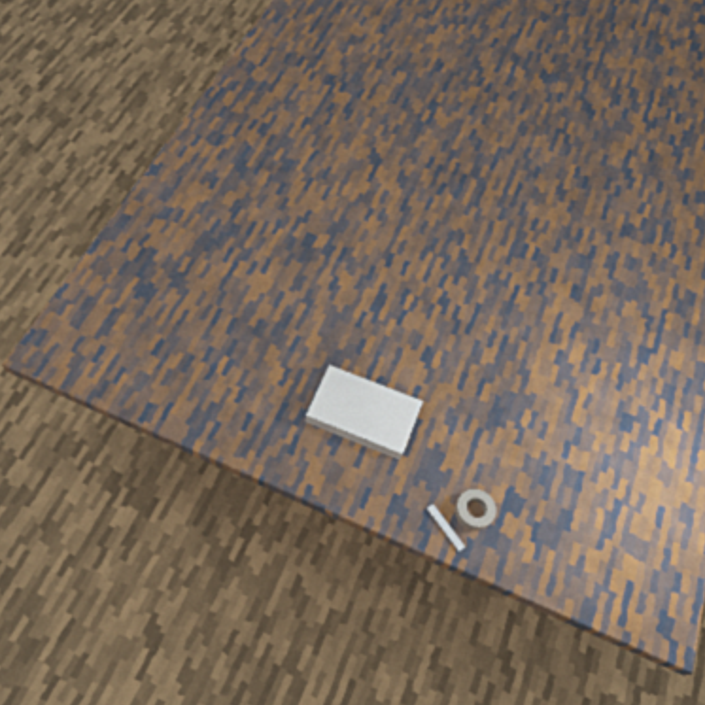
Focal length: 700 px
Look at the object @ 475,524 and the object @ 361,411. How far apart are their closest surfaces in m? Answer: 0.11
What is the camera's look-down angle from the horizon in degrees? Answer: 60
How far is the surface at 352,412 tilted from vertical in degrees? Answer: 90
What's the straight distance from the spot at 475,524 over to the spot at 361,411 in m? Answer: 0.25
